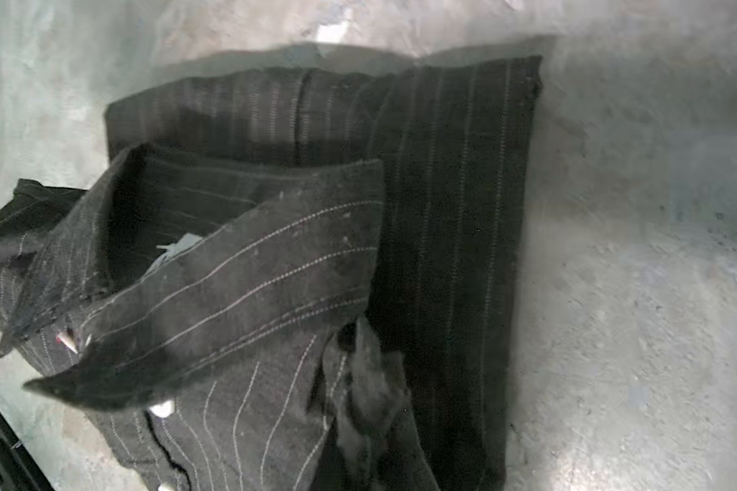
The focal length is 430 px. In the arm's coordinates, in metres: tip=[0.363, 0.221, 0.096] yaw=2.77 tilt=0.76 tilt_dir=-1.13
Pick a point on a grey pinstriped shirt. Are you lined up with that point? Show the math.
Grey pinstriped shirt: at (317, 334)
Spot straight below the gripper: (470, 345)
Gap right in the picture ~ -0.021 m
Gap up in the picture ~ 0.014 m
Picture right, in the arm's axes = (cos(yaw), sin(yaw)) = (cos(2.77), sin(2.77)) = (-0.932, 0.363)
Picture up, in the arm's axes = (-sin(yaw), cos(yaw)) = (-0.363, -0.932)
Move = gap right * picture right + gap up * picture up = -0.021 * (-0.932, 0.363) + 0.014 * (-0.363, -0.932) = (0.014, -0.021) m
Goal = tip + move = (0.363, 0.221) + (0.014, -0.021) = (0.377, 0.200) m
Length of the move = sqrt(0.014**2 + (-0.021)**2) = 0.025 m
Lined up (within 0.02 m)? 0.025 >= 0.02, so no
